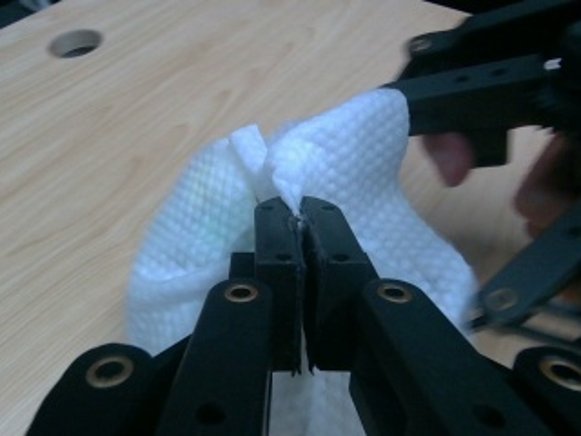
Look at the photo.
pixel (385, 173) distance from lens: 4 inches
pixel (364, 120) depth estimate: 4 inches
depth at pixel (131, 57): 13 inches
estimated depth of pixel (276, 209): 4 inches
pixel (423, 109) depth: 5 inches
